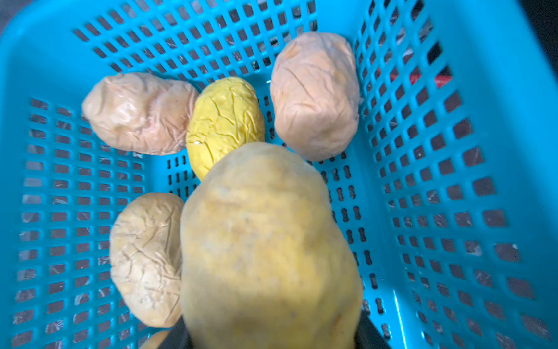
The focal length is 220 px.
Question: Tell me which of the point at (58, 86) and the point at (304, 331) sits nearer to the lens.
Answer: the point at (304, 331)

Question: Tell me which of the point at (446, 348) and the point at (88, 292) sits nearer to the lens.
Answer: the point at (446, 348)

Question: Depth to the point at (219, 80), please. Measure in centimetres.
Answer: approximately 16.5 centimetres

